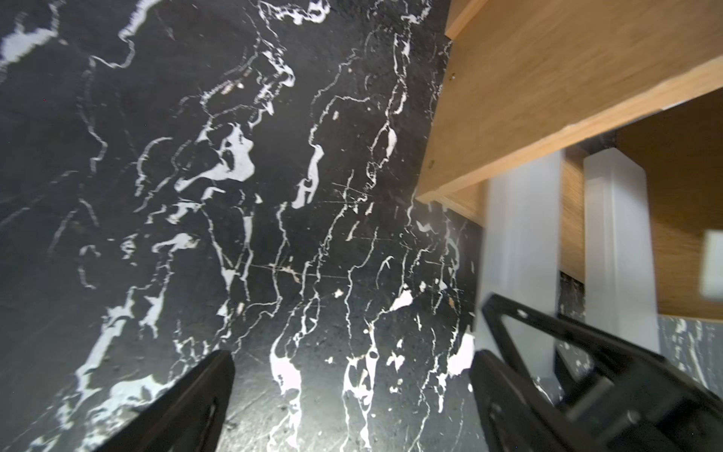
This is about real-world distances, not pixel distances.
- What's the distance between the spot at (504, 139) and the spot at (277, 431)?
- 21.9 centimetres
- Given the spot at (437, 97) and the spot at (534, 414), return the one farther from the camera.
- The spot at (437, 97)
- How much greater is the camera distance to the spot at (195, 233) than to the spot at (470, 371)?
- 6.2 centimetres
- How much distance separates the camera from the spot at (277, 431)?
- 15.9 centimetres
